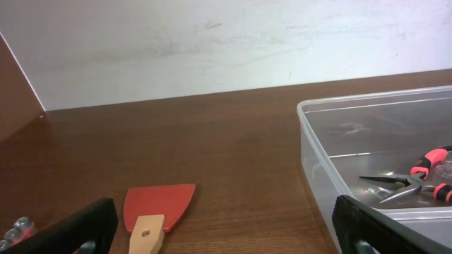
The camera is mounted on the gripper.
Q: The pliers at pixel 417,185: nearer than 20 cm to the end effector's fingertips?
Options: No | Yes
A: No
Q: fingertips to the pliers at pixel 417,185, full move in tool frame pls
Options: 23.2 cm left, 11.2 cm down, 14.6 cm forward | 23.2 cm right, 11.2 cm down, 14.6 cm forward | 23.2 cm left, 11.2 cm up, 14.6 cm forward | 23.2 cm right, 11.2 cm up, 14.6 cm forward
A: 23.2 cm right, 11.2 cm down, 14.6 cm forward
